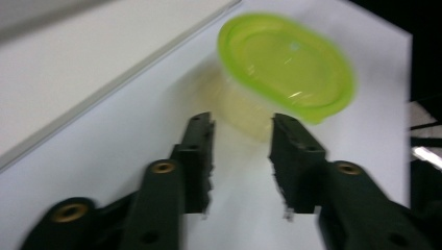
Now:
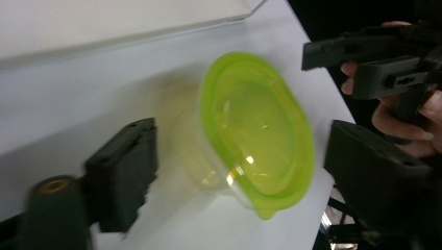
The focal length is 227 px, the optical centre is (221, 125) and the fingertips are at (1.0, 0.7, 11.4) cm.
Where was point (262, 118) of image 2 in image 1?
[283, 56]
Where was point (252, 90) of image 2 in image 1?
[263, 39]
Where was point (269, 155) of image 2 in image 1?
[305, 79]
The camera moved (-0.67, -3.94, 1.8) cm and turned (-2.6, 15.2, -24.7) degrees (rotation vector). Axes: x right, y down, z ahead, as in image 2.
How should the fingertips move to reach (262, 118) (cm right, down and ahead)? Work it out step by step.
Same point in image 1: (283, 56)
Lens distortion: small
With the camera's turn undone = (283, 56) rotated by (2.6, -15.2, 24.7) degrees = (248, 67)
Disparity in y = 67 - 118 = -51 px
Pixels from centre = 67 - 125 = -58 px
Depth = (focal length · move down - pixels from centre · move ahead) / disparity = (227 · (-3.94) - (-58) · 1.8) / (-51) = (-894.38 - (-104.4)) / (-51) = -789.98 / (-51) = 15.5 cm
Right of the camera = (x - centre x) · depth / focal length = (262 - 221) · 15.5 / 227 = 2.8 cm
Down from the camera = (y - centre y) · depth / focal length = (118 - 125) · 15.5 / 227 = -0.5 cm
From the fingertips = (right, down, depth) - fingertips = (2.8, -0.5, 15.5) - (1.0, 0.7, 11.4) = (1.8, -1.2, 4.1) cm
Would closing now pinch that exact spot? no
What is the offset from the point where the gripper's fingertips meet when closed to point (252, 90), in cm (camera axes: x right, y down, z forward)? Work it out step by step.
Same point in image 1: (263, 39)
Lens distortion: small
With the camera's turn undone = (263, 39) rotated by (2.6, -15.2, 24.7) degrees = (238, 43)
Disparity in y = 43 - 90 = -47 px
Pixels from centre = 43 - 125 = -82 px
Depth = (focal length · move down - pixels from centre · move ahead) / disparity = (227 · (-3.94) - (-82) · 1.8) / (-47) = (-894.38 - (-147.6)) / (-47) = -746.78 / (-47) = 15.9 cm
Right of the camera = (x - centre x) · depth / focal length = (252 - 221) · 15.9 / 227 = 2.2 cm
Down from the camera = (y - centre y) · depth / focal length = (90 - 125) · 15.9 / 227 = -2.5 cm
From the fingertips = (right, down, depth) - fingertips = (2.2, -2.5, 15.9) - (1.0, 0.7, 11.4) = (1.2, -3.2, 4.5) cm
Would closing now pinch that exact spot? no
